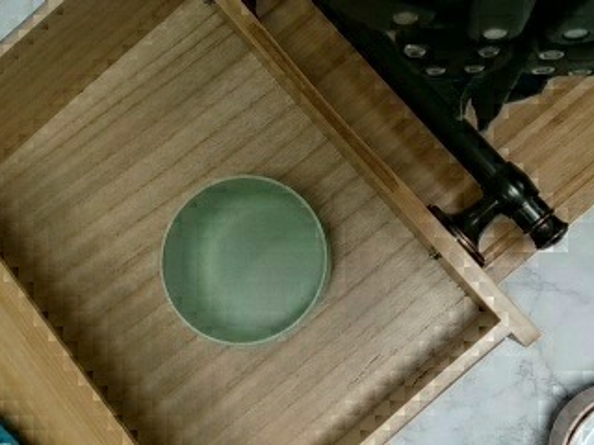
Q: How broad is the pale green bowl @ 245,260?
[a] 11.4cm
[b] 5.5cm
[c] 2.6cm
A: a
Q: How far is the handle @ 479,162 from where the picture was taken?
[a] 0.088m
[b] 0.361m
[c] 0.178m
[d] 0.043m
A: b
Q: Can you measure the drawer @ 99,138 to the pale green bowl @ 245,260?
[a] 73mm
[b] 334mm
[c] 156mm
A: c
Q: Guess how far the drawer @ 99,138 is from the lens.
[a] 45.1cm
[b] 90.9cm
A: a
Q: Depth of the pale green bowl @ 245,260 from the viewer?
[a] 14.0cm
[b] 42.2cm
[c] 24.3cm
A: b
